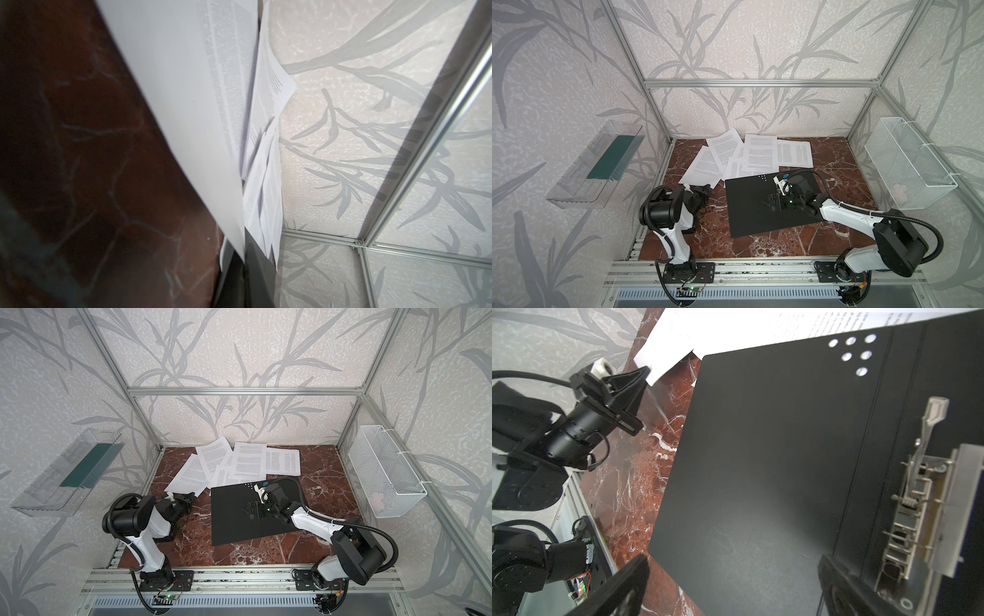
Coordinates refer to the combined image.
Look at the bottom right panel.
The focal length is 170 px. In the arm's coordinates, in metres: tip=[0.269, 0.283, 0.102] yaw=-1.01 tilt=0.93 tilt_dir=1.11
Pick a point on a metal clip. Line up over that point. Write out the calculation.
Metal clip: pixel (913, 499)
Spot straight below the gripper: (782, 543)
Gap right in the picture ~ 0.096 m
Gap up in the picture ~ 0.032 m
Picture right, in the arm's axes = (cos(yaw), sin(yaw)) = (cos(-1.01), sin(-1.01)) = (0.532, -0.847)
Picture up, in the arm's axes = (-sin(yaw), cos(yaw)) = (0.847, 0.532)
Move = gap right * picture right + gap up * picture up = 0.096 * (0.532, -0.847) + 0.032 * (0.847, 0.532) = (0.078, -0.064) m
New position = tip + move = (0.269, 0.283) + (0.078, -0.064) = (0.347, 0.219) m
Distance to move = sqrt(0.078**2 + (-0.064)**2) = 0.101 m
Already lined up (within 0.02 m)? 0.101 >= 0.02, so no
